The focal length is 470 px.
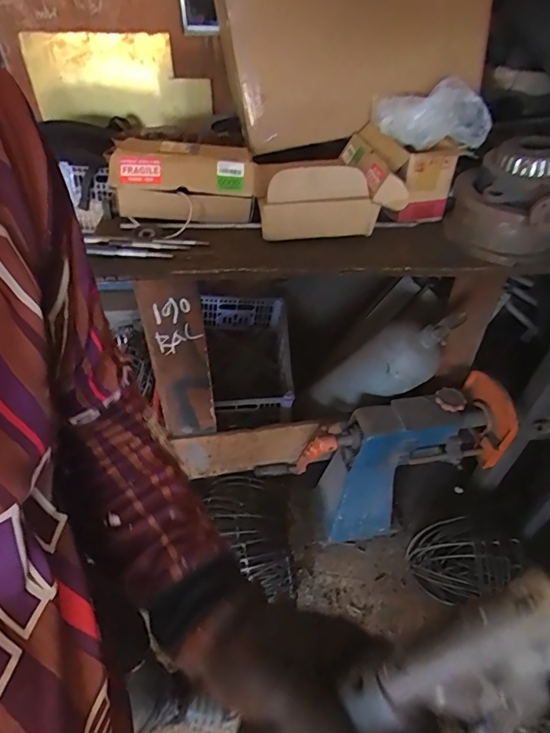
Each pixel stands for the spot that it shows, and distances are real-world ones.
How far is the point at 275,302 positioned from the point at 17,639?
4.677 ft

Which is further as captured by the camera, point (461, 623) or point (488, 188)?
point (488, 188)

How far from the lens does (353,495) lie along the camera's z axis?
3.934ft

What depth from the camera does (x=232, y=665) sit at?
0.863ft

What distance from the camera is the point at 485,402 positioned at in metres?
1.173

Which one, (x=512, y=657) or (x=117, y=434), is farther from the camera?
(x=117, y=434)

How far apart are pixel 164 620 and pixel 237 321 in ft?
4.369

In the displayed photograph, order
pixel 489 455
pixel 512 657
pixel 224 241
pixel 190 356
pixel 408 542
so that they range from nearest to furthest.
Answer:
pixel 512 657, pixel 224 241, pixel 190 356, pixel 489 455, pixel 408 542

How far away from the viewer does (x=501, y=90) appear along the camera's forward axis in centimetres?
144.9

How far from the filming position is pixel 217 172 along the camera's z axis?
90.1 cm

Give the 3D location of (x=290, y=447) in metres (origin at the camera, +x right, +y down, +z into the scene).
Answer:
(0.043, 0.223, 1.296)

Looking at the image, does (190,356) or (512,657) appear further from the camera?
(190,356)

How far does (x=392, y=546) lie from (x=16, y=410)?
1306 millimetres

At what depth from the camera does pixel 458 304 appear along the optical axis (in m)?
1.142

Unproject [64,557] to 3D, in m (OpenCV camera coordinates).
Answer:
(-0.121, 0.110, 0.271)

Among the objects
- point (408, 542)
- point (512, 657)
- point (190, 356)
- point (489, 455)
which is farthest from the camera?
point (408, 542)

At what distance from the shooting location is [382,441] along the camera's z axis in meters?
1.095

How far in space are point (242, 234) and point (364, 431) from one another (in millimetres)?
511

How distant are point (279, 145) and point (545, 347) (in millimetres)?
915

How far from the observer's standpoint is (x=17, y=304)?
0.207 meters

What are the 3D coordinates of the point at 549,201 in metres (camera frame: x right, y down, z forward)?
(0.516, -0.309, 0.888)

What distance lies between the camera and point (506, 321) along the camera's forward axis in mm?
1455

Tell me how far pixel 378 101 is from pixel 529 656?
108.6 centimetres
